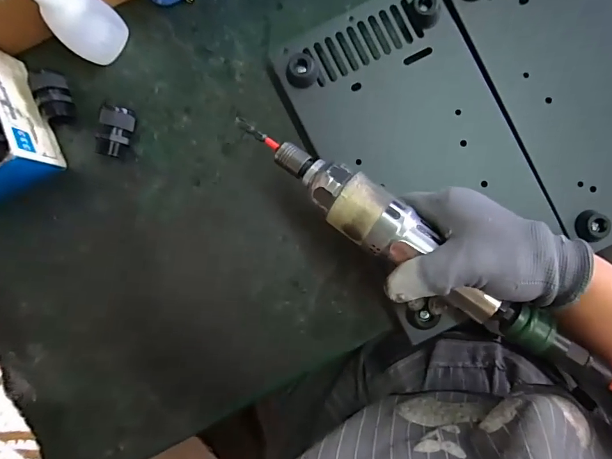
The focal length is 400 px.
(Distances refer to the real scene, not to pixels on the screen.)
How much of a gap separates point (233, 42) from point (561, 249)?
12.10 inches

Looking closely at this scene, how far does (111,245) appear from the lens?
373 millimetres

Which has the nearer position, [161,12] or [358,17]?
[358,17]

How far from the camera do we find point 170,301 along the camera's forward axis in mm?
363

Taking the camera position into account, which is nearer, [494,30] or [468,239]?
[468,239]

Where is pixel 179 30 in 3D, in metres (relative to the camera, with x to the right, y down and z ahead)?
(-0.106, -0.171, 0.370)

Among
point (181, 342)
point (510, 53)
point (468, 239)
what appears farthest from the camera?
point (181, 342)

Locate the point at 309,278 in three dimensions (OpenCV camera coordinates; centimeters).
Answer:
(0.5, 4.1, 34.2)

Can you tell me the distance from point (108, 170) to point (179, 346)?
0.529ft

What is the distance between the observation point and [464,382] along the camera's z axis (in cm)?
35.9

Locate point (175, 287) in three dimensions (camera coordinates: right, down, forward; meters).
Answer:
(-0.107, 0.049, 0.363)

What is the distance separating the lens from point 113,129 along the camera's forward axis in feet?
1.162

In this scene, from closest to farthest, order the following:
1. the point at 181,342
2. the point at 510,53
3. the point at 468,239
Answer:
the point at 468,239, the point at 510,53, the point at 181,342

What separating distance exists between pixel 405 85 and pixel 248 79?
0.442 ft

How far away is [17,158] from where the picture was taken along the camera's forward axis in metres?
0.335

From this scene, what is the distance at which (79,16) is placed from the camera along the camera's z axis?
323mm

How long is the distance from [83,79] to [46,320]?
0.672 feet

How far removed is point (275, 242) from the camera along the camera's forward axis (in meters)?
0.349

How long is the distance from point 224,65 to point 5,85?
0.163m

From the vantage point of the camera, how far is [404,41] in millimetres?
323

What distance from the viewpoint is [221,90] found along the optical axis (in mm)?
361

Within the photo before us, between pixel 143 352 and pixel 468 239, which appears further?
pixel 143 352

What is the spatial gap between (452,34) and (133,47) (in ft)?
0.891
